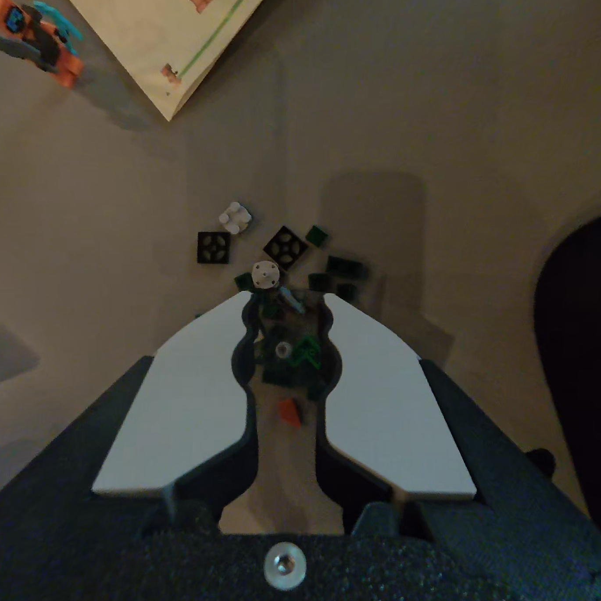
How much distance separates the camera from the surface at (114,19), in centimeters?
Its depth is about 19.4 centimeters.
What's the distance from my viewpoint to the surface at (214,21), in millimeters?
The depth is 180 millimeters.
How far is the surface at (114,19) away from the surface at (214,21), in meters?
Just about 0.059 meters.
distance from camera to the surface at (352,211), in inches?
About 7.0 inches.
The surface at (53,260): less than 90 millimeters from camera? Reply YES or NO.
NO
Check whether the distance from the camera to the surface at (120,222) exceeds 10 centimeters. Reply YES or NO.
YES
